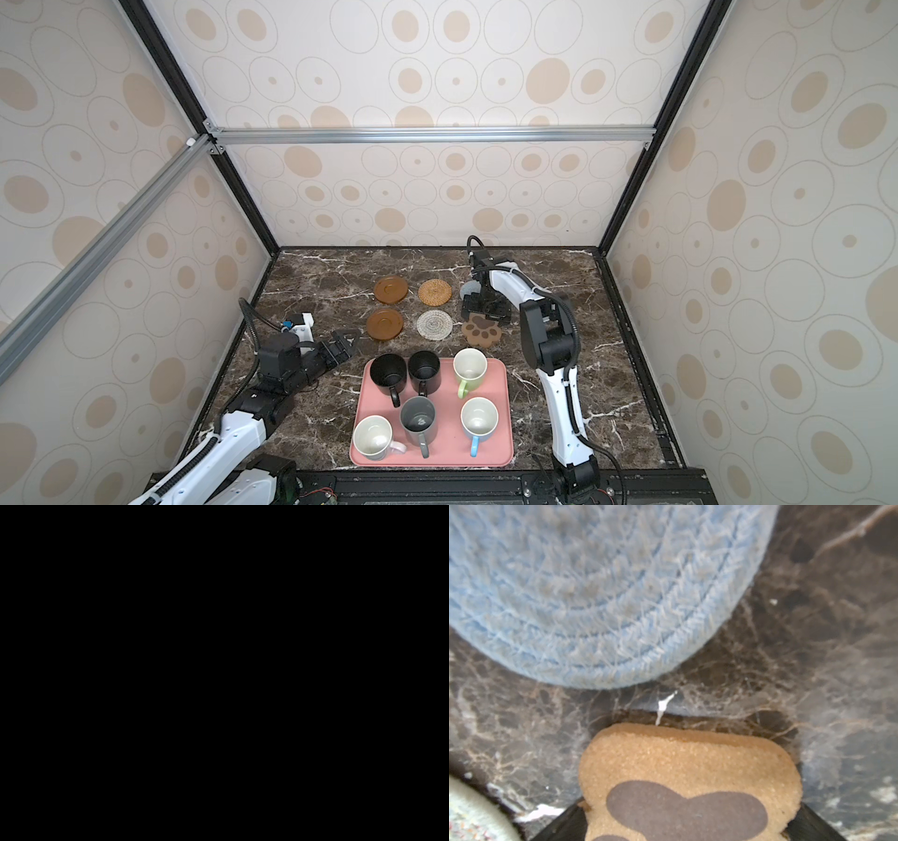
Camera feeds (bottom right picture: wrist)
To bring the fingertips to the paw coaster at (689, 756), the gripper must move 0 centimeters to the right, 3 centimeters up and 0 centimeters back.
